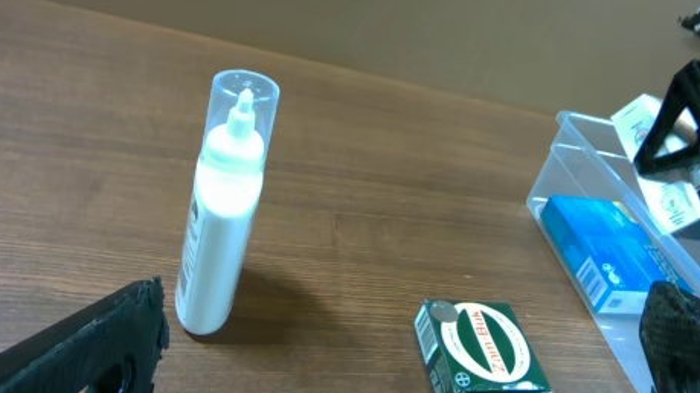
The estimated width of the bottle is 0.03 m.
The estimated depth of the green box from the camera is 0.28 m.
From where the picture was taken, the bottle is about 0.22 m away.
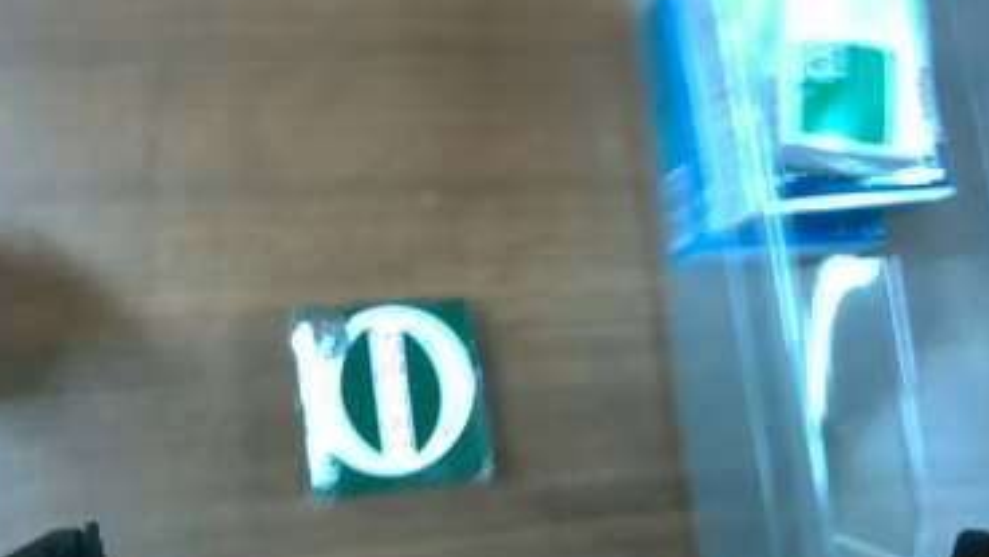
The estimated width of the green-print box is 0.06 m.
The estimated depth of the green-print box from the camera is 0.30 m.
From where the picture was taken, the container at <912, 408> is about 0.38 m away.
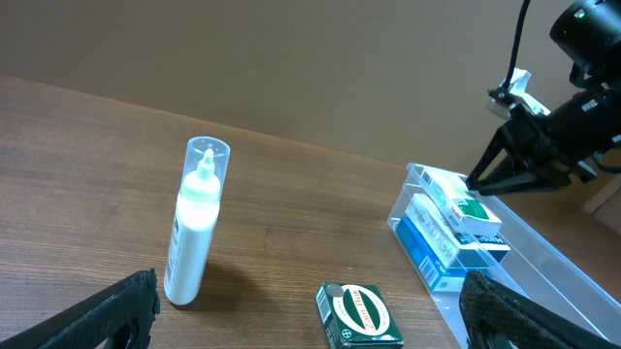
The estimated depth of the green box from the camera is 0.28 m.
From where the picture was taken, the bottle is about 0.22 m away.
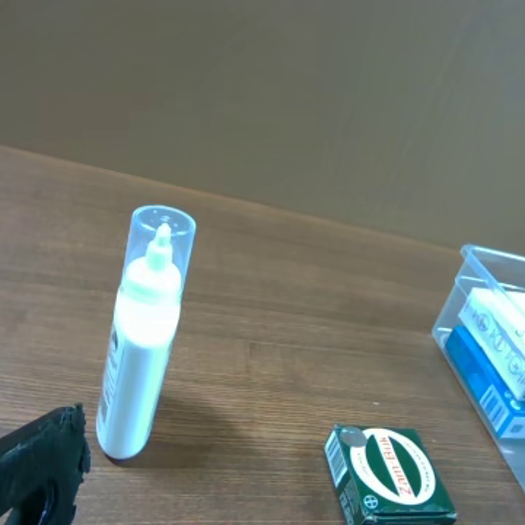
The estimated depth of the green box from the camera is 0.27 m.
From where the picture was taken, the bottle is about 0.22 m away.
